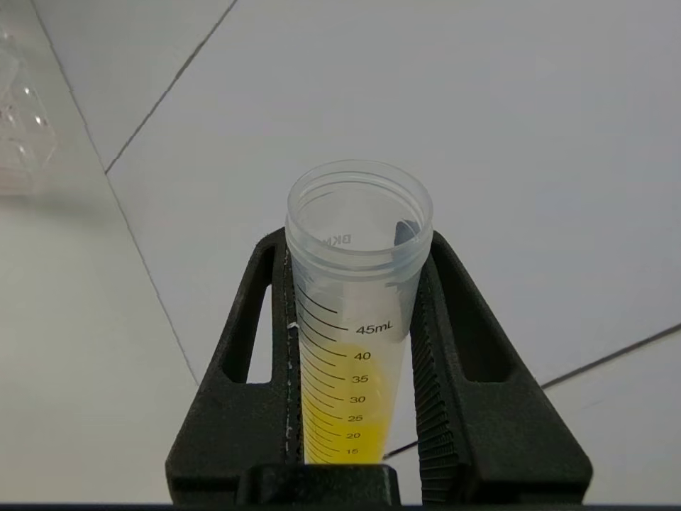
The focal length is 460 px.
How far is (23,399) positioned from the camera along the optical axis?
0.329 metres

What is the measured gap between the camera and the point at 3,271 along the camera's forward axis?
0.371 metres

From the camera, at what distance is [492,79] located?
0.310 metres

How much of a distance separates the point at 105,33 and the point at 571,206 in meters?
0.522

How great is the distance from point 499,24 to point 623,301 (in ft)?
0.620

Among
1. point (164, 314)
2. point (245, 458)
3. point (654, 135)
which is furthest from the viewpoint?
point (164, 314)

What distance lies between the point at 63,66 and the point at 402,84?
0.475 meters

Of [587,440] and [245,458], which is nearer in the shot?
[245,458]

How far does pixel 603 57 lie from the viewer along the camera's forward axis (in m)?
0.279

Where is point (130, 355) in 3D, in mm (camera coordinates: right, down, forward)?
(-198, 94, 420)

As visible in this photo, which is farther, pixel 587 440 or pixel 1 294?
pixel 1 294

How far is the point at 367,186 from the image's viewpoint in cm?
12.6

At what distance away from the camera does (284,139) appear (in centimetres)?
39.4

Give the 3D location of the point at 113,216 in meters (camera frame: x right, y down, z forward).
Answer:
(-0.255, -0.043, 0.501)

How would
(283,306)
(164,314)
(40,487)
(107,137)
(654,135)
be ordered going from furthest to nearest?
(107,137)
(164,314)
(40,487)
(654,135)
(283,306)

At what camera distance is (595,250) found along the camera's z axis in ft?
0.926

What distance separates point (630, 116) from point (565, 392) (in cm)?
16.6

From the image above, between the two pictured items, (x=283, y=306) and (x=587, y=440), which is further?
(x=587, y=440)

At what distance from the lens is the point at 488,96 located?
311 millimetres

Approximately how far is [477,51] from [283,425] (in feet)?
1.002

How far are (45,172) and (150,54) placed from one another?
16.6 centimetres

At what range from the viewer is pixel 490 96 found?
310 mm

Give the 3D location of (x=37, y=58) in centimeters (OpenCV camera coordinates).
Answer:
(-37.9, -24.6, 55.3)
